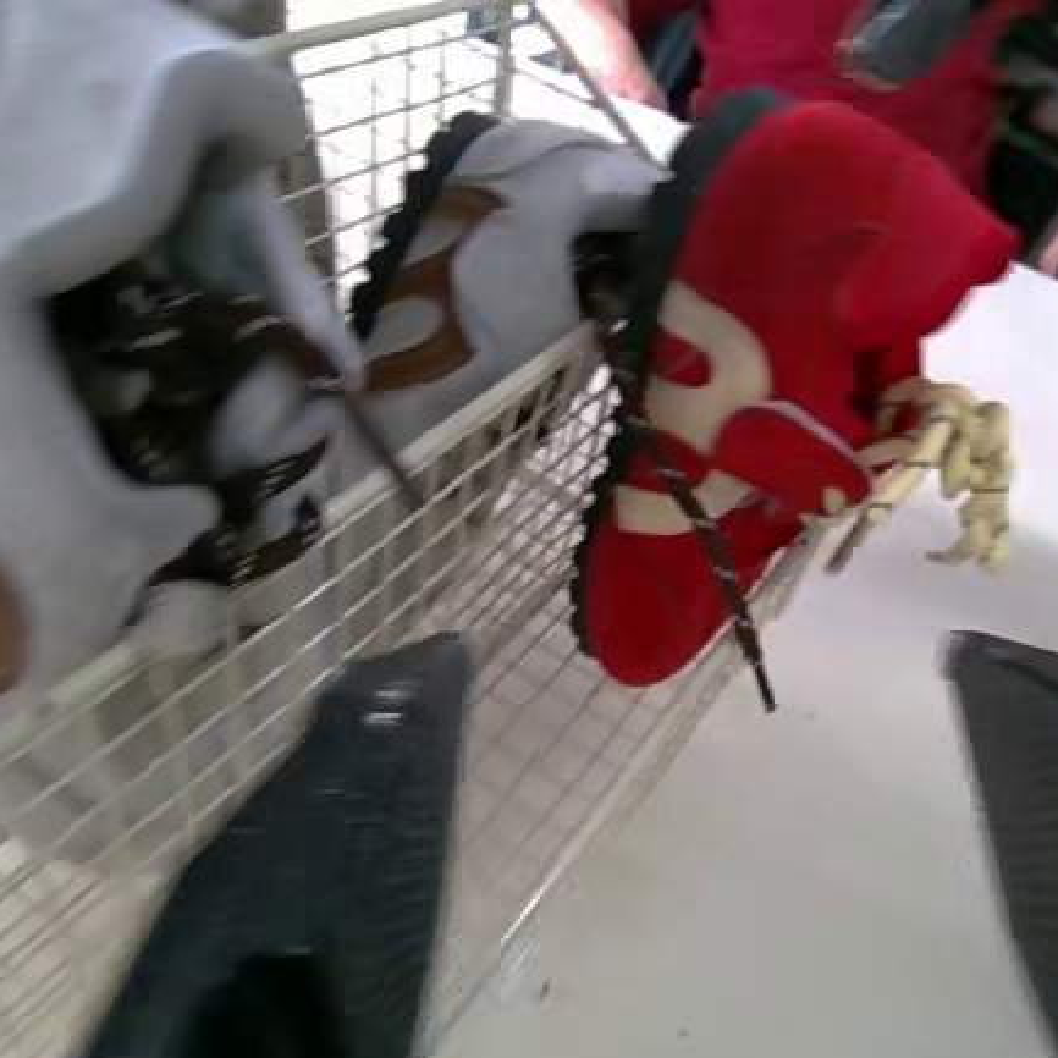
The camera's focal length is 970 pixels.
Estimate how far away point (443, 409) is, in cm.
21.6
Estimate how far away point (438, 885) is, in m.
0.079
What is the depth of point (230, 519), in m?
0.137
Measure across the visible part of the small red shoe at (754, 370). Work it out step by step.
Physical size ≈ 14.3 cm
Endpoints: (599, 658), (886, 127)
Apparent size = √((886 − 599)² + (658 − 127)²) = 604 px
